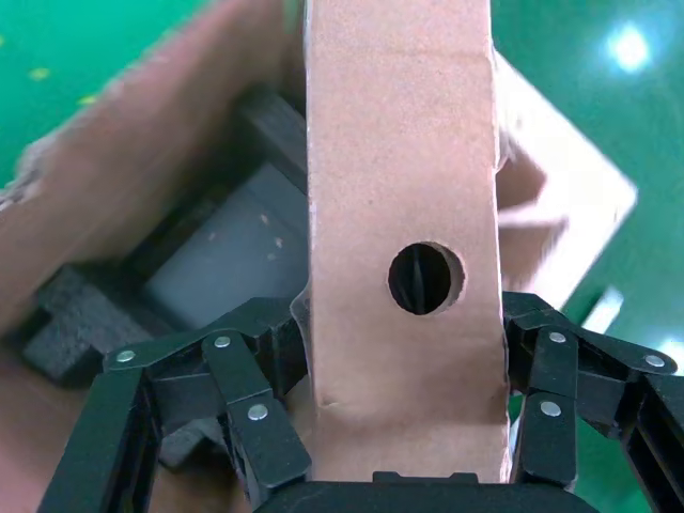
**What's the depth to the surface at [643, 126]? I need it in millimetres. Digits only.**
546

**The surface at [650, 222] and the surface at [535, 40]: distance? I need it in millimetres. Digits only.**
264

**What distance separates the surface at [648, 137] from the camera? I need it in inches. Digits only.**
21.5

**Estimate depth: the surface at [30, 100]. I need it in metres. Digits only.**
0.452

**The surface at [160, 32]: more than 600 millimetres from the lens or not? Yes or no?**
No.

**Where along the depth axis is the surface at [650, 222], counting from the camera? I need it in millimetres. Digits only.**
552

